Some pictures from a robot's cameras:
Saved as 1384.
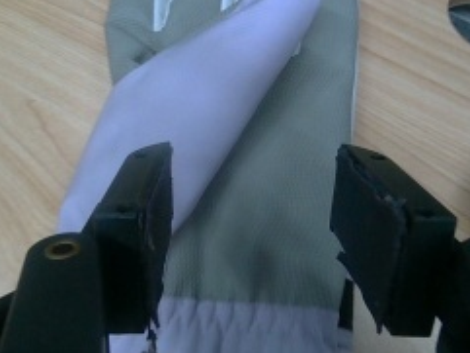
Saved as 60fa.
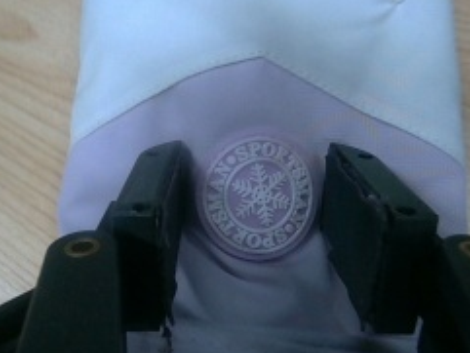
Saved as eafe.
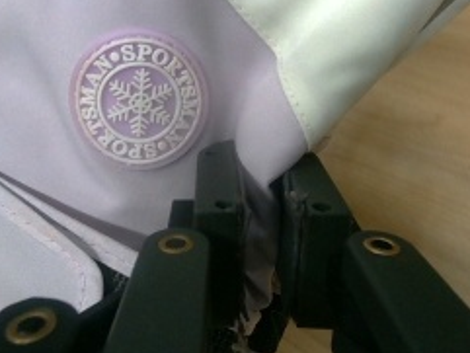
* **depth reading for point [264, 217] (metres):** 0.096
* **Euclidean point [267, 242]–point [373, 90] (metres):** 0.176
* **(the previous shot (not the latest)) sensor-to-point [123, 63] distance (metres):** 0.102
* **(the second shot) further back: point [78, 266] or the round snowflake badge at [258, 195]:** round snowflake badge at [258, 195]
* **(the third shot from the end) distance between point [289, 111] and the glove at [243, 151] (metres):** 0.024
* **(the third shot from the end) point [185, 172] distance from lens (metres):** 0.127
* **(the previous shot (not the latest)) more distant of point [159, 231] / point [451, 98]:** point [451, 98]
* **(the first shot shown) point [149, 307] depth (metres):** 0.075
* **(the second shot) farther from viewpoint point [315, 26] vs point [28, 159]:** point [28, 159]
